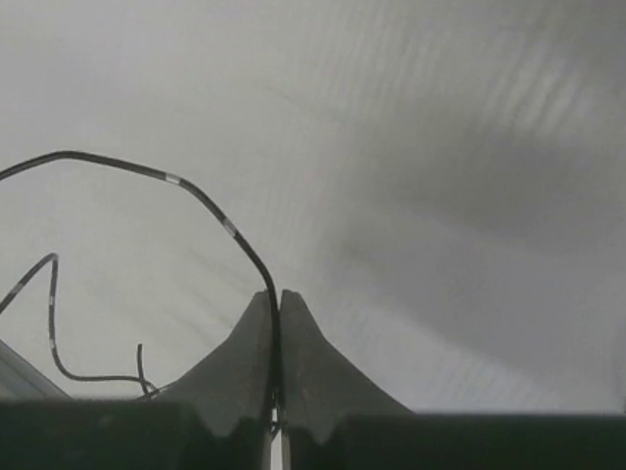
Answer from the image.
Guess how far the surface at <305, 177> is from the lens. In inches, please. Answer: 7.0 in
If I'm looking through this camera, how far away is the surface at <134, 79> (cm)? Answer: 19.9 cm
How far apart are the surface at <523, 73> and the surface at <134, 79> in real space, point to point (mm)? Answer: 130 mm
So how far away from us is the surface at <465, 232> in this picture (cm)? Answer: 15.9 cm
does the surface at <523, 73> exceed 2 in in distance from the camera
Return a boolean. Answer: True
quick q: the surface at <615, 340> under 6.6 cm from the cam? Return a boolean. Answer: False
